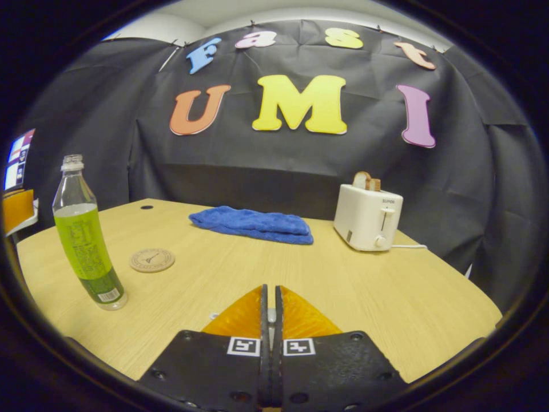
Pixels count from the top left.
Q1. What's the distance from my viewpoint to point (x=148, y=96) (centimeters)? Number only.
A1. 71.0

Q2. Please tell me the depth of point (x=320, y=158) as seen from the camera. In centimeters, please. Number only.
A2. 62.6

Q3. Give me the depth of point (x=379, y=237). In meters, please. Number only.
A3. 0.396

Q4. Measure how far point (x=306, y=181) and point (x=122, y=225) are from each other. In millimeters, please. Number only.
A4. 658

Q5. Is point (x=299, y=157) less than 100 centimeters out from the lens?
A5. yes

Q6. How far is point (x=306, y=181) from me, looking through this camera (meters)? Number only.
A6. 0.656

